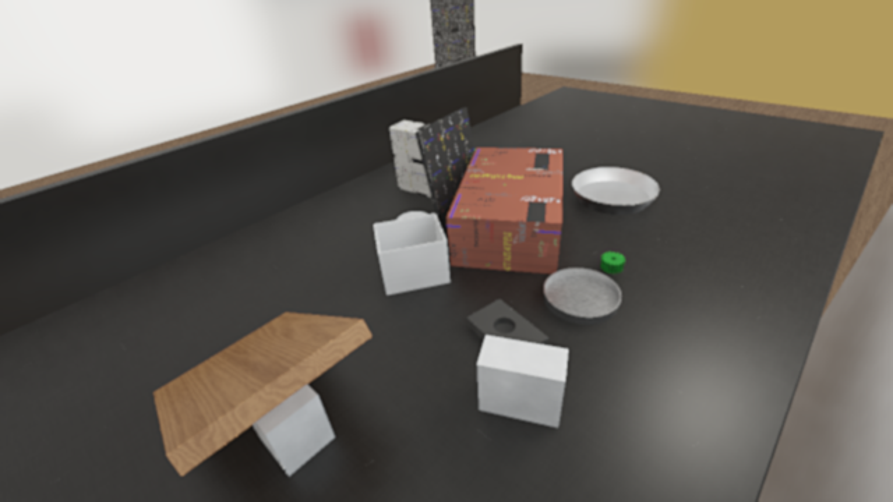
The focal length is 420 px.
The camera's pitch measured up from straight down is 55°.
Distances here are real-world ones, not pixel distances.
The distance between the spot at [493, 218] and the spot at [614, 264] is 17.7 cm.
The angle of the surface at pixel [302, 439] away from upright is 0°.
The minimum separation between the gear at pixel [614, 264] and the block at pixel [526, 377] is 21.8 cm.
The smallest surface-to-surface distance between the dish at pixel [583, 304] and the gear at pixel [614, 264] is 2.4 cm.
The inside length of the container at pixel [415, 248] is 8.6 cm.
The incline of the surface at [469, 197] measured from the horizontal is 0°.
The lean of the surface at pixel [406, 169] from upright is 0°.
